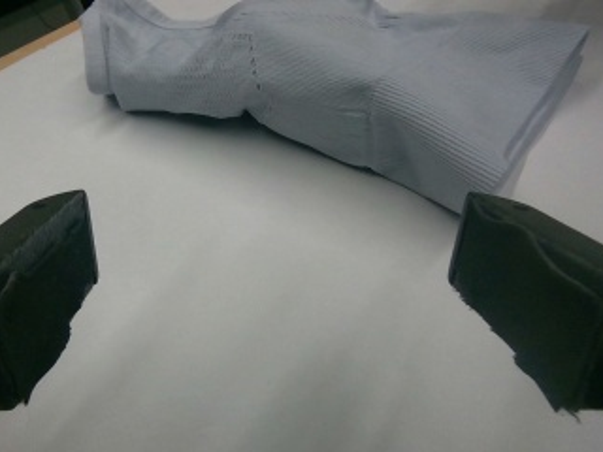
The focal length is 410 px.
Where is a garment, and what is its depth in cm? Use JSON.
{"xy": [419, 95], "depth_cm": 16.0}
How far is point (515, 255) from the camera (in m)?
0.077
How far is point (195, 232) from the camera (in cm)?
19.4
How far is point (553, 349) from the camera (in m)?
0.070
